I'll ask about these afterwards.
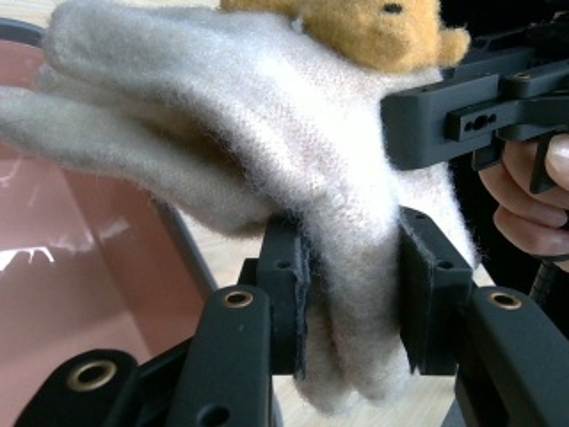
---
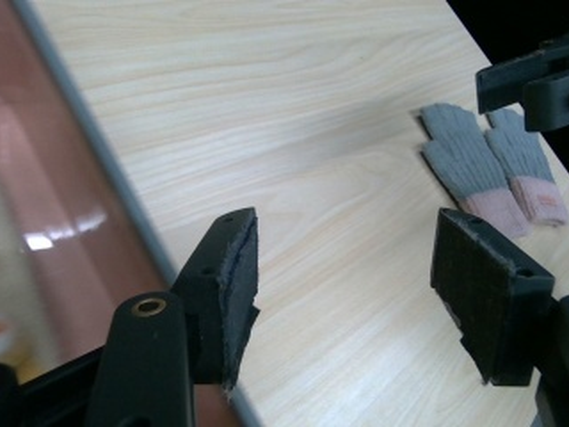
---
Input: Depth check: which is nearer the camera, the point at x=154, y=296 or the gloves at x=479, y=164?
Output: point at x=154, y=296
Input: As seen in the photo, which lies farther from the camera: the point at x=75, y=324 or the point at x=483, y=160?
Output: point at x=483, y=160
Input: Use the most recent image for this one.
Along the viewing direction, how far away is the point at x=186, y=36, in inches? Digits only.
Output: 11.8
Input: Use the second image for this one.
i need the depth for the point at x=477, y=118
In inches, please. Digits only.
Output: 17.2
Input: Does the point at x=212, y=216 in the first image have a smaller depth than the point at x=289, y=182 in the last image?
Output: Yes.
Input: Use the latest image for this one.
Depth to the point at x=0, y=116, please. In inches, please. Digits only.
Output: 8.6
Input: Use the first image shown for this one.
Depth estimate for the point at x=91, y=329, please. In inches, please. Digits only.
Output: 9.6
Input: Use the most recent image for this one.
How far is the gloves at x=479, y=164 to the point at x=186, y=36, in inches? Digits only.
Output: 11.7
